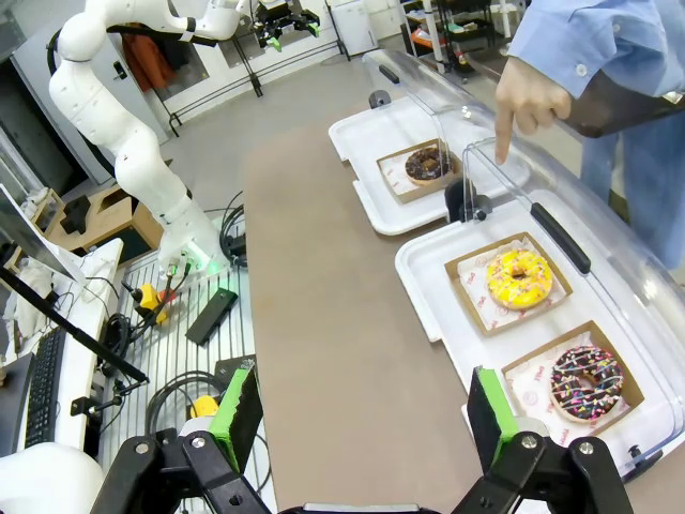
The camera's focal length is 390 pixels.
The brown table at (322, 322) — depth, in centimetres? -> Roughly 59.9cm
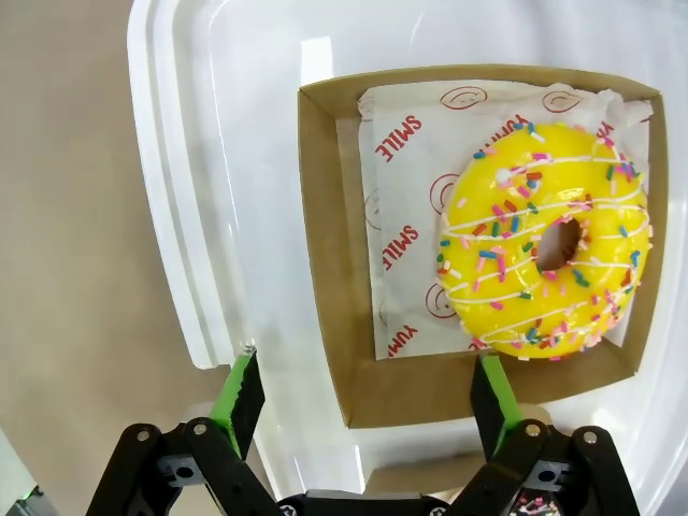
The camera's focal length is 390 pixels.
The point at (412, 101) — depth, in centimetres? -> Roughly 13.5cm
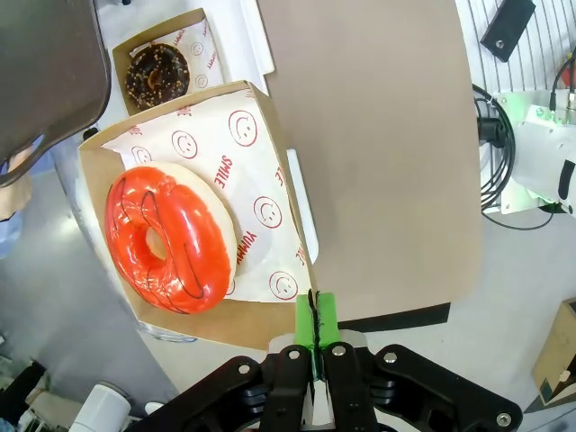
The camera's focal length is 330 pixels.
The point at (339, 115) — depth, in centimetres? -> Roughly 40.6cm
